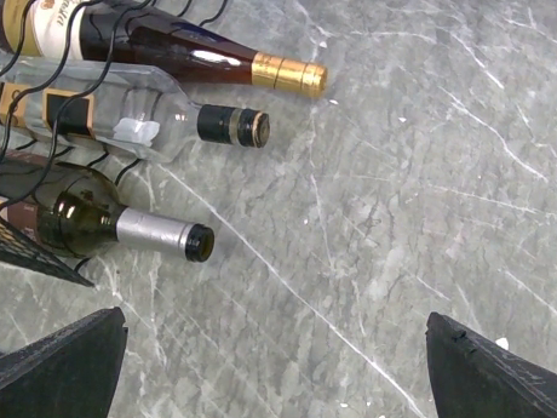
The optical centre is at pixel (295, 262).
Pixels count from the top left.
Question: Give the coordinates of the bottle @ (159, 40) relative to where the fingertips meet when the gripper is closed, in cm, camera axes x right, y up, z backward.
Answer: (-11.6, 21.7, -31.9)

